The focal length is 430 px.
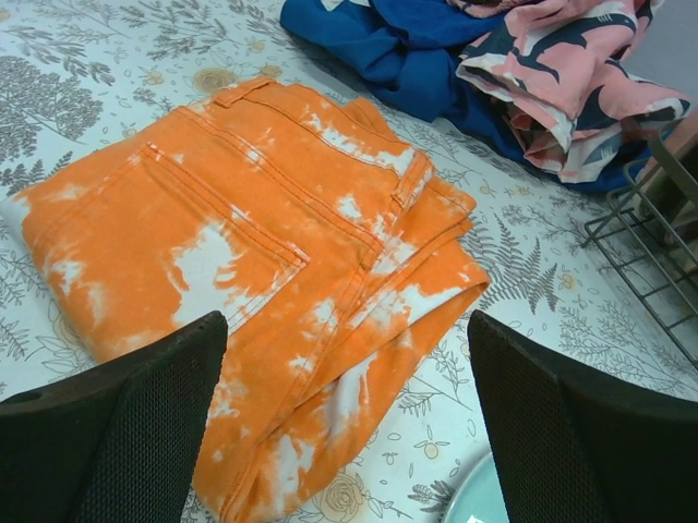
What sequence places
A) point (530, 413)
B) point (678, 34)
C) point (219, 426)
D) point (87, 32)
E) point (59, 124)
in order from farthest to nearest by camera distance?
point (678, 34) → point (87, 32) → point (59, 124) → point (219, 426) → point (530, 413)

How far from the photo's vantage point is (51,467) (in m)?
0.063

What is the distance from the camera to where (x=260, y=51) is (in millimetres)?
421

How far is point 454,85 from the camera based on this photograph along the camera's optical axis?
39.4 centimetres

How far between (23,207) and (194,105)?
0.473 feet

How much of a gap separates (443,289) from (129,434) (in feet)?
0.786

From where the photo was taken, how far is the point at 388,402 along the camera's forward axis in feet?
0.870

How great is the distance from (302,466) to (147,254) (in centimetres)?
15.6

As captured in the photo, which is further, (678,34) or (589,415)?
(678,34)

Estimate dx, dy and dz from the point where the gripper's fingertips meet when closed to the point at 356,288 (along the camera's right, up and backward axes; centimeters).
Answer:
(0.6, 0.5, -13.2)

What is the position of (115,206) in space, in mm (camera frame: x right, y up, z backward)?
(-150, 38, -273)

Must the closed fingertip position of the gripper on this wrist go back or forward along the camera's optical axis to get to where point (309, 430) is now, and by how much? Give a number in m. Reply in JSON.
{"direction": "forward", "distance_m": 0.093}

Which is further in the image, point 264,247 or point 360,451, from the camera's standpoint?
point 264,247

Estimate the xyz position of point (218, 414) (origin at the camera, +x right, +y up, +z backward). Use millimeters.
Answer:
(-70, -79, -227)

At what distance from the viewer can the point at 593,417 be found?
0.236 ft

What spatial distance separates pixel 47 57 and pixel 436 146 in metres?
0.349

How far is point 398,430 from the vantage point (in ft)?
0.897

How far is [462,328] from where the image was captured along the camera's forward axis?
0.319 metres

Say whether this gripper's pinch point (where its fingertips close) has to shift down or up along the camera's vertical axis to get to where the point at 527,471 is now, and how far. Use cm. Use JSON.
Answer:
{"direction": "down", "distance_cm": 2.9}

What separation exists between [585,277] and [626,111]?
15.4 centimetres

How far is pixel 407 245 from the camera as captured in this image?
0.310m

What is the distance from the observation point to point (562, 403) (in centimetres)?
8.2

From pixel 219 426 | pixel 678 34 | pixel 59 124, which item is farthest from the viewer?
pixel 678 34

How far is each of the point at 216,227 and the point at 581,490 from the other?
250 mm

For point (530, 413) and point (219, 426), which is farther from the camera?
point (219, 426)

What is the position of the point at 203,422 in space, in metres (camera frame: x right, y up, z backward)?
(-0.043, -0.046, -0.127)

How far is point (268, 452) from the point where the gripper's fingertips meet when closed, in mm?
121
